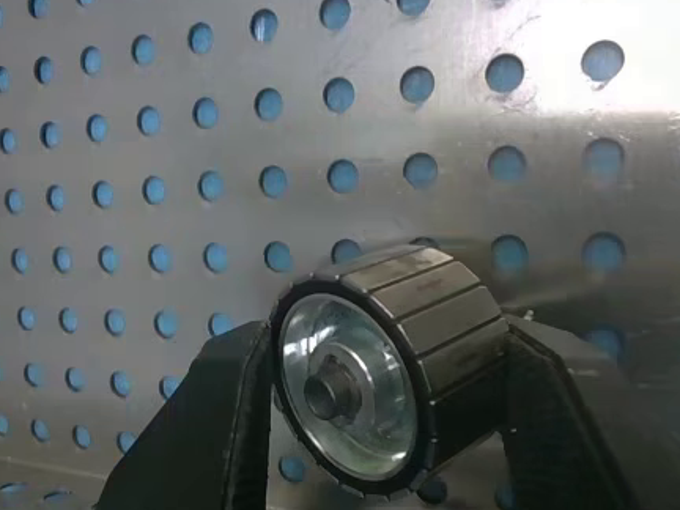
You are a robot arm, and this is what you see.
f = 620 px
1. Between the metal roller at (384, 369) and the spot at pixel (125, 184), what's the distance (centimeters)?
Approx. 7.7 cm.
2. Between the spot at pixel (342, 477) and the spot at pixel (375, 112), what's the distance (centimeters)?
Approx. 6.5 cm.
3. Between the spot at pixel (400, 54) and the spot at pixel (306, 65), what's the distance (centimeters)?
Approx. 1.8 cm.
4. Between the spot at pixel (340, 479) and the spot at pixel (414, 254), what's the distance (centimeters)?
Approx. 4.1 cm.
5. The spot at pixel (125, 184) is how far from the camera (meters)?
Approx. 0.137 m.
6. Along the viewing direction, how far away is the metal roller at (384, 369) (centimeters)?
Approx. 9.5 cm.
